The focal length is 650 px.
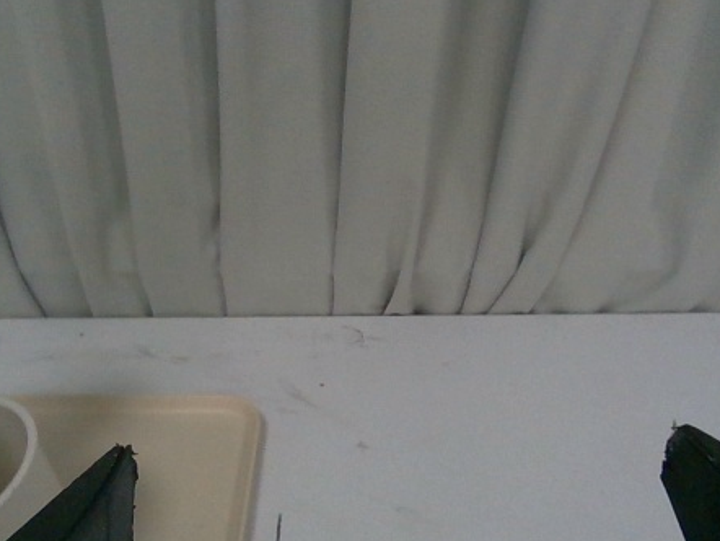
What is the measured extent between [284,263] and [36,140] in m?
0.217

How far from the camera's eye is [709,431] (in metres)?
0.494

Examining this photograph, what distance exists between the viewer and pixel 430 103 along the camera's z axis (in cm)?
47.9

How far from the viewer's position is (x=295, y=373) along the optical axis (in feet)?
1.765

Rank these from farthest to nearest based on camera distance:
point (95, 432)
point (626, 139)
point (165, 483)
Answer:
point (626, 139), point (95, 432), point (165, 483)

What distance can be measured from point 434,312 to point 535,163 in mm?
172

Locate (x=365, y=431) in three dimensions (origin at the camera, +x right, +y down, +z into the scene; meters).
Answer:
(0.004, 0.120, 0.480)

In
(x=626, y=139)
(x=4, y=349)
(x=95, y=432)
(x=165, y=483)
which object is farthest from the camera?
(x=4, y=349)

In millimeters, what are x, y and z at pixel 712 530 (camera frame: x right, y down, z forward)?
(47, 35, 87)

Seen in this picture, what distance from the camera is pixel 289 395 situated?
513mm

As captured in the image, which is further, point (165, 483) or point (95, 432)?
point (95, 432)

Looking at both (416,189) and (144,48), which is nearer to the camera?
(144,48)

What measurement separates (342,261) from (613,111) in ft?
0.782

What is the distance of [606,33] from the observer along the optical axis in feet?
1.522

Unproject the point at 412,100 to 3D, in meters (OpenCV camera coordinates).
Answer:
(0.037, -0.122, 0.478)

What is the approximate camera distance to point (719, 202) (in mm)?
548

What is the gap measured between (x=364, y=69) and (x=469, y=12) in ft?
0.277

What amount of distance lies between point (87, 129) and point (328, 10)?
7.66 inches

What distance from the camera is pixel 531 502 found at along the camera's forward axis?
425 millimetres

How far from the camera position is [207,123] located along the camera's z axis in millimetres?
481

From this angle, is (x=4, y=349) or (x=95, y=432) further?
(x=4, y=349)

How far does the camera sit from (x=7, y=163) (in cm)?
49.1

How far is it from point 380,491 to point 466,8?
13.32 inches
